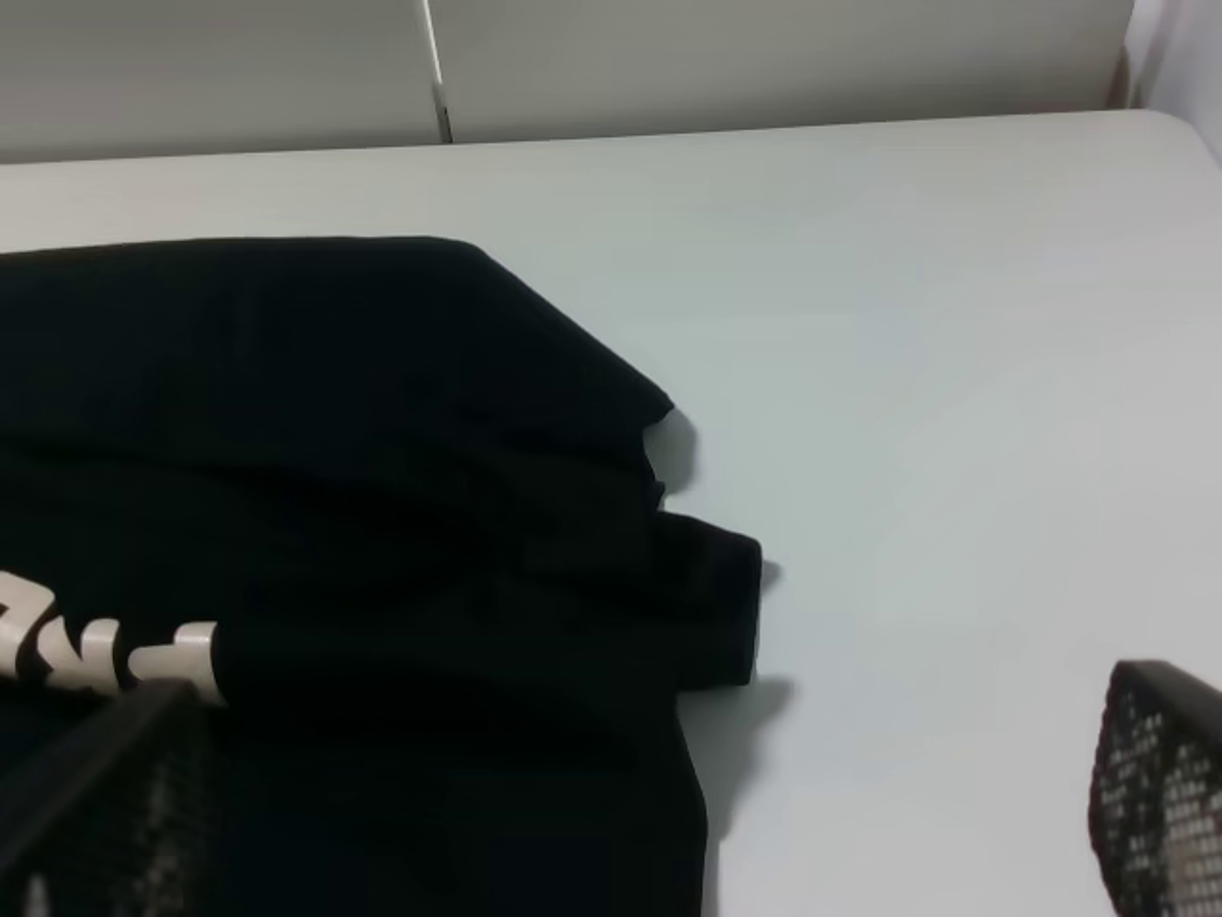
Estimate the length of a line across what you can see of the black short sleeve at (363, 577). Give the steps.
Actual size ≈ 27.7 cm
Edges: (20, 577), (758, 577)
Apparent size = 758 - 20 = 738 px
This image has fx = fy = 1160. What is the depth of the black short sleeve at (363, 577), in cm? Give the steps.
Distance = focal length · actual size / apparent size = 1160 · 27.7 / 738 = 43.5 cm
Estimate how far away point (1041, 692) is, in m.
0.41
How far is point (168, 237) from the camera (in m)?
0.64
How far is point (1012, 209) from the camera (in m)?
0.61
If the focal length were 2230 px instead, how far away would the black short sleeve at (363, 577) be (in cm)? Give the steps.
Distance = focal length · actual size / apparent size = 2230 · 27.7 / 738 = 83.7 cm
